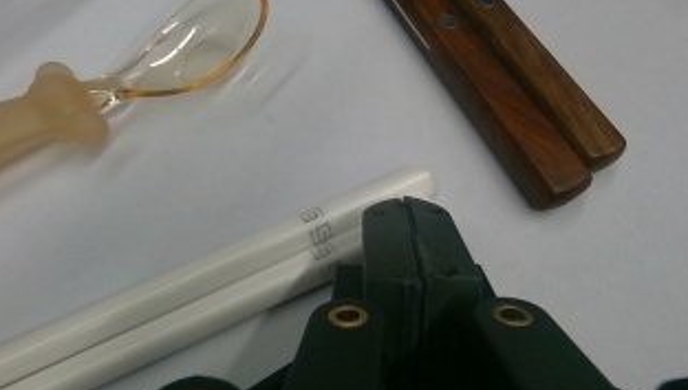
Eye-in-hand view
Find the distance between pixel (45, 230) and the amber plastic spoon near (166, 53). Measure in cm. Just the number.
5.9
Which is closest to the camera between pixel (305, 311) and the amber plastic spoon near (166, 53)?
pixel (305, 311)
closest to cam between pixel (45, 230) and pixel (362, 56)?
pixel (45, 230)
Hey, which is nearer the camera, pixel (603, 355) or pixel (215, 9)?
pixel (603, 355)
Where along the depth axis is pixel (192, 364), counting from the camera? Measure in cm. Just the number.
10.2
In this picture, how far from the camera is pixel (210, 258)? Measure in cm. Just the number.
11.2
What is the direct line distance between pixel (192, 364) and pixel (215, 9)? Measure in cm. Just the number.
10.5
